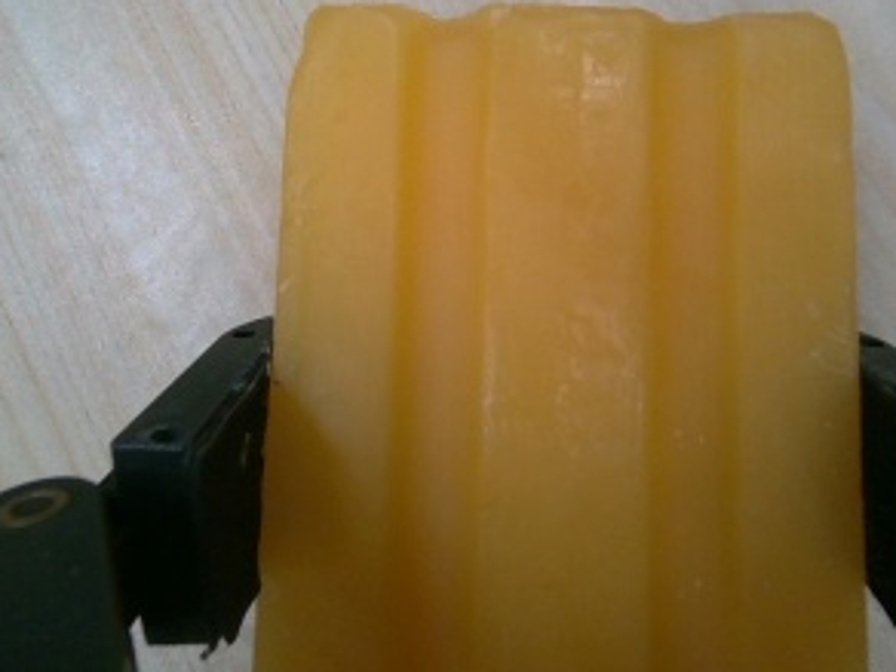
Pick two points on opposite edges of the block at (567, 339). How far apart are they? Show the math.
Actual span ≈ 6.9 cm
Opposite edges: (274, 339), (854, 339)
Span in pixels = 854 - 274 = 580 px
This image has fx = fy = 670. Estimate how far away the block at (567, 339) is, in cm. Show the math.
Distance from the camera = focal length · actual span / span in pixels = 670 · 6.9 / 580 = 8.0 cm
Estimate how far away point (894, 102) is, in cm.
11.8
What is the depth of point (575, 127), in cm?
7.9
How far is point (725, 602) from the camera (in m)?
0.076
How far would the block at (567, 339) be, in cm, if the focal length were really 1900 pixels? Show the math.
Distance from the camera = focal length · actual span / span in pixels = 1900 · 6.9 / 580 = 22.6 cm
